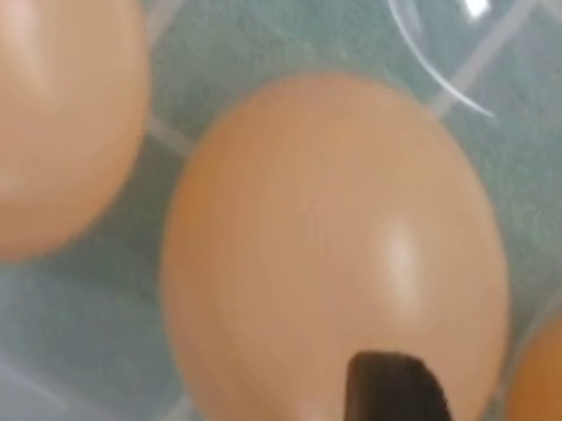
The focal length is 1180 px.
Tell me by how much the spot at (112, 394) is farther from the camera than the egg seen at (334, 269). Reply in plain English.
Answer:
The distance from the camera to the spot at (112, 394) exceeds that to the egg seen at (334, 269) by 4.7 centimetres.
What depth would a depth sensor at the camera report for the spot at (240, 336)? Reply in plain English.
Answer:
The picture puts the spot at (240, 336) at a depth of 13.6 centimetres.
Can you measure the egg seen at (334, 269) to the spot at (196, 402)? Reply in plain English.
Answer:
Going straight from the egg seen at (334, 269) to the spot at (196, 402) covers 2.7 centimetres.
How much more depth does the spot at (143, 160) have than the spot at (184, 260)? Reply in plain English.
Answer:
The range offset of the spot at (143, 160) beyond the spot at (184, 260) is 2.9 centimetres.
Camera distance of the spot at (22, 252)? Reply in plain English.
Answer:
From where the picture was taken, the spot at (22, 252) is about 14.0 centimetres away.
